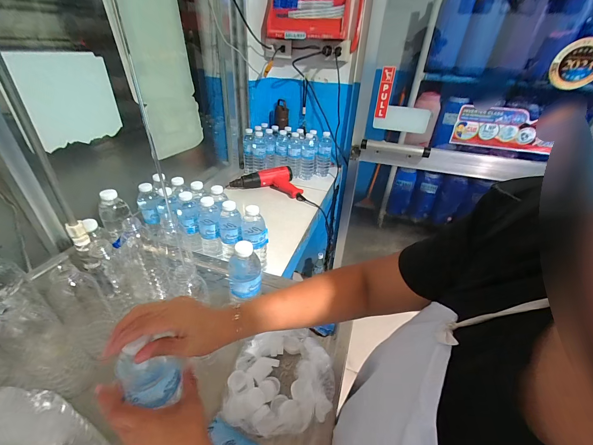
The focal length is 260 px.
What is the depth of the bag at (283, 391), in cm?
46.1
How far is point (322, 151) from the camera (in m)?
1.22
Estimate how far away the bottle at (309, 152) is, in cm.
120.4
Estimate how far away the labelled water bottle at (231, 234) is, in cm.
69.1
